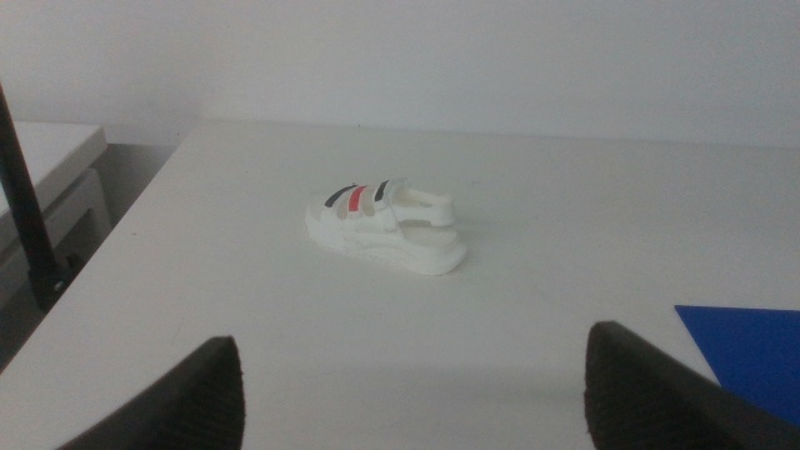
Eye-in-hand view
[request] Measure the width of the shoe from the image. Use centimeters. Reply in plain English.
[reply] Looks like 6.1 cm.
[request] Depth estimate for the shoe, please. Use centimeters. Reply in plain English.
[reply] I'd estimate 39.7 cm.
[request] Camera distance of the mat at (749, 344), in centimeters? Reply in plain English.
[reply] Somewhere near 35.1 cm.
